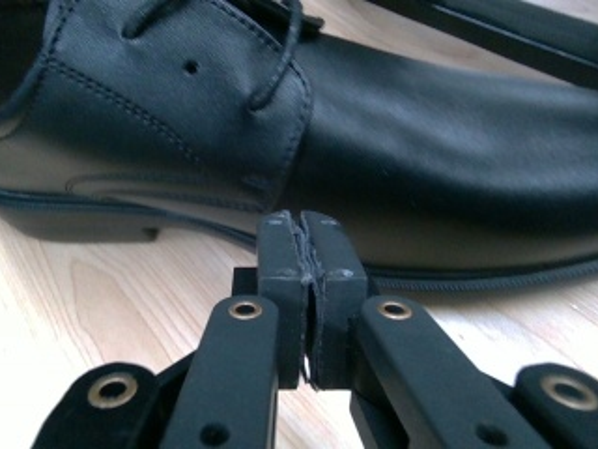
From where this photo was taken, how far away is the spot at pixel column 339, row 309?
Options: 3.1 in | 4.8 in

3.1 in

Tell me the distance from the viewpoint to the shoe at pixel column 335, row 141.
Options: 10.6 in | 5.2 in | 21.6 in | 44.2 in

5.2 in

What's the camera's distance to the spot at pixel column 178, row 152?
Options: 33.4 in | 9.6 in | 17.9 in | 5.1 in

5.1 in

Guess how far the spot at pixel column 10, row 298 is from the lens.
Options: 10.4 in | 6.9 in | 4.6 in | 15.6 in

6.9 in

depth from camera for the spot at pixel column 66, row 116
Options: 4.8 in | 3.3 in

4.8 in

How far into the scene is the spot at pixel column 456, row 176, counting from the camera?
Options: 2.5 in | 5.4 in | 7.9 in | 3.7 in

5.4 in

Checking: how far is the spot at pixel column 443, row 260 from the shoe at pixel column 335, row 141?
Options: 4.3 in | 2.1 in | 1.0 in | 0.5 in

2.1 in

